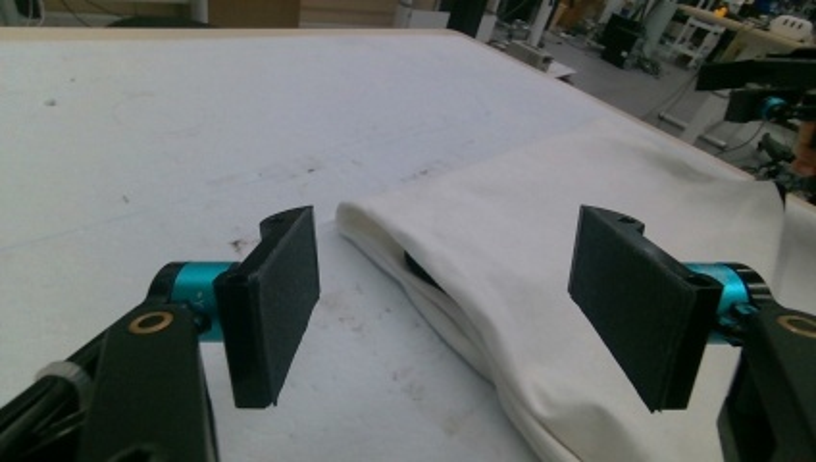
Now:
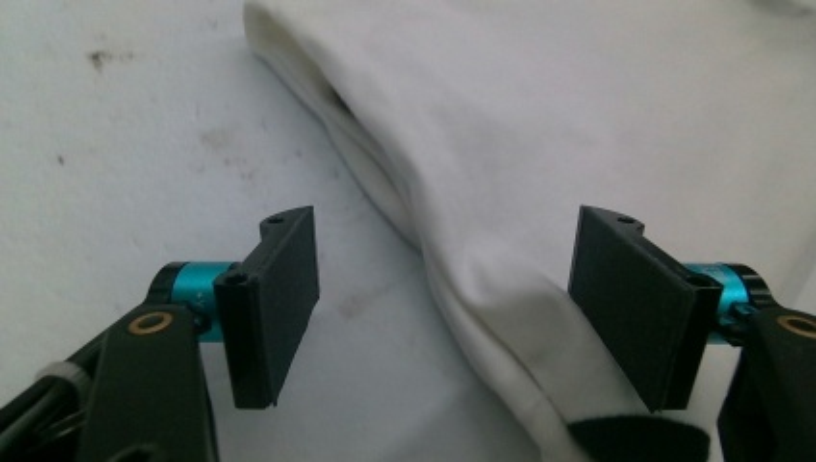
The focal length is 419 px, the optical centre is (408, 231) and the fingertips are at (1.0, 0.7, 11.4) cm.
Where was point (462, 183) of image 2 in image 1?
[516, 329]
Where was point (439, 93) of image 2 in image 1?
[489, 263]
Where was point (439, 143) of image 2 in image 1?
[497, 300]
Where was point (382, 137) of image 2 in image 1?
[460, 299]
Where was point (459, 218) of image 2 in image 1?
[519, 354]
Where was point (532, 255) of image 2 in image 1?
[569, 376]
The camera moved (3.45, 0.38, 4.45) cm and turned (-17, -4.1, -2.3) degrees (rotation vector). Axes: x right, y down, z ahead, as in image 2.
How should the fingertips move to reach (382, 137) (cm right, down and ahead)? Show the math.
Same point in image 1: (460, 299)
Lens distortion: small
With the camera's turn undone = (460, 299) rotated by (17, 4.1, 2.3) degrees = (490, 176)
Parallax in x = 490 - 382 = 108 px
Pixels from centre = 490 - 408 = 82 px
Depth = (focal length × move right - pixels from centre × move ahead) / parallax = (419 × 3.45 - 82 × 4.45) / 108 = (1445.55 - 364.9) / 108 = 1080.65 / 108 = 10.0 cm
Right of the camera = (x - centre x) × depth / focal length = (382 - 408) × 10.0 / 419 = -0.6 cm
Down from the camera = (y - centre y) × depth / focal length = (137 - 231) × 10.0 / 419 = -2.2 cm
Offset = (right, down, depth) - fingertips = (-0.6, -2.2, 10.0) - (1.0, 0.7, 11.4) = (-1.6, -2.9, -1.4) cm
Between the fingers? no
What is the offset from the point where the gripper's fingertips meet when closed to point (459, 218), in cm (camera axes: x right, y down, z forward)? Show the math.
Same point in image 1: (519, 354)
Lens distortion: small
With the camera's turn undone = (519, 354) rotated by (17, 4.1, 2.3) degrees = (544, 232)
Parallax in x = 544 - 459 = 85 px
Pixels from centre = 544 - 408 = 136 px
Depth = (focal length × move right - pixels from centre × move ahead) / parallax = (419 × 3.45 - 136 × 4.45) / 85 = (1445.55 - 605.2) / 85 = 840.35 / 85 = 9.9 cm
Right of the camera = (x - centre x) × depth / focal length = (459 - 408) × 9.9 / 419 = 1.2 cm
Down from the camera = (y - centre y) × depth / focal length = (218 - 231) × 9.9 / 419 = -0.3 cm
Offset = (right, down, depth) - fingertips = (1.2, -0.3, 9.9) - (1.0, 0.7, 11.4) = (0.2, -1.0, -1.5) cm
Between the fingers? maybe
